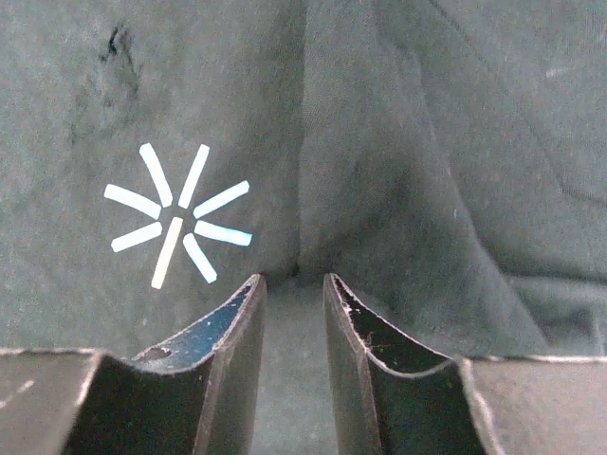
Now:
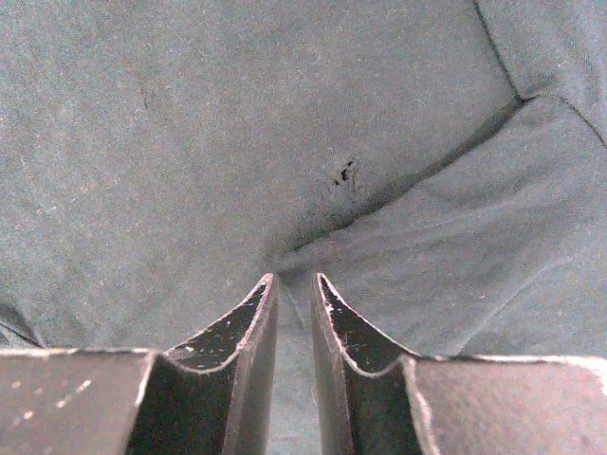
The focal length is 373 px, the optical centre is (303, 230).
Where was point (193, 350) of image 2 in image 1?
on the gripper
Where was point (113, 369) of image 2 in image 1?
on the gripper
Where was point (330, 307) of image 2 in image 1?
on the gripper
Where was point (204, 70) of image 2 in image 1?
out of view
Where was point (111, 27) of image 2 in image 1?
out of view
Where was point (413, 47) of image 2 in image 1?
out of view
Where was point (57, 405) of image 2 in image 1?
on the gripper
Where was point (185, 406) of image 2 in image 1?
on the gripper
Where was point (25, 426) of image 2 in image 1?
on the gripper
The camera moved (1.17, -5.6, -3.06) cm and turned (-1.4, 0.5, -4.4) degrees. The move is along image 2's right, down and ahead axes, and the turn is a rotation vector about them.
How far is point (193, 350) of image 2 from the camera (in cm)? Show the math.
Same point in image 1: it moves with the camera, so can't triangulate
Depth ≈ 7.5 cm
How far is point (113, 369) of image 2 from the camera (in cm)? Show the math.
Same point in image 1: it moves with the camera, so can't triangulate
Depth ≈ 3.3 cm
